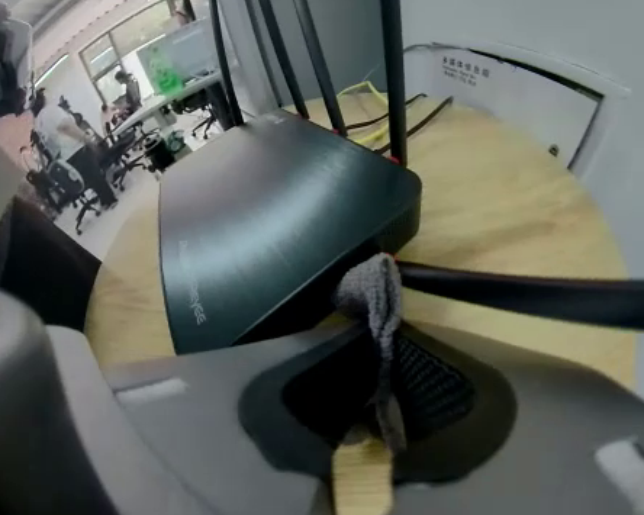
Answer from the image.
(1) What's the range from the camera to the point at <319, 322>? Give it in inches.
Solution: Roughly 5.6 inches.
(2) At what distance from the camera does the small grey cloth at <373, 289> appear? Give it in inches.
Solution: Around 4.0 inches.
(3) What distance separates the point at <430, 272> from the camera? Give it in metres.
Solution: I'd estimate 0.091 metres.
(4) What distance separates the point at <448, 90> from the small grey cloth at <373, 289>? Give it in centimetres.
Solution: That's roughly 37.4 centimetres.
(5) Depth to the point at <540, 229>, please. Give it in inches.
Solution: That's 4.4 inches.
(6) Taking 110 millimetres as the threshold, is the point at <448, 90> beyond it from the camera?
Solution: yes
